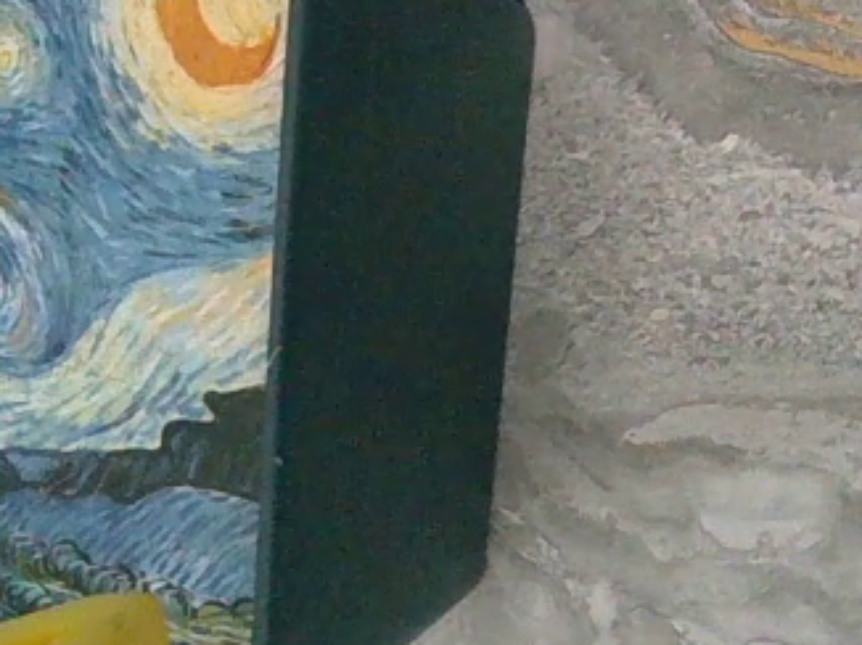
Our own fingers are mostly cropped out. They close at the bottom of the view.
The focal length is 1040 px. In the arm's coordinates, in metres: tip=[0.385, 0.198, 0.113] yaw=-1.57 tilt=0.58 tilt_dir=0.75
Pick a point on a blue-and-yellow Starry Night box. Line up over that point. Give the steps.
Blue-and-yellow Starry Night box: at (99, 181)
Where the gripper would land: (761, 429)
Error right in the image ~ -0.071 m
Error up in the image ~ 0.044 m
Image right, in the arm's axes = (cos(yaw), sin(yaw)) = (cos(-1.57), sin(-1.57)) = (0.001, -1.000)
Image up, in the arm's axes = (-sin(yaw), cos(yaw)) = (1.000, 0.001)
Move = error right * image right + error up * image up = -0.071 * (0.001, -1.000) + 0.044 * (1.000, 0.001) = (0.044, 0.071) m
Target = tip + move = (0.385, 0.198) + (0.044, 0.071) = (0.429, 0.269) m
Length of the move = sqrt(0.044**2 + 0.071**2) = 0.084 m
Lined up to begin with (within 0.02 m)? 0.084 >= 0.02, so no
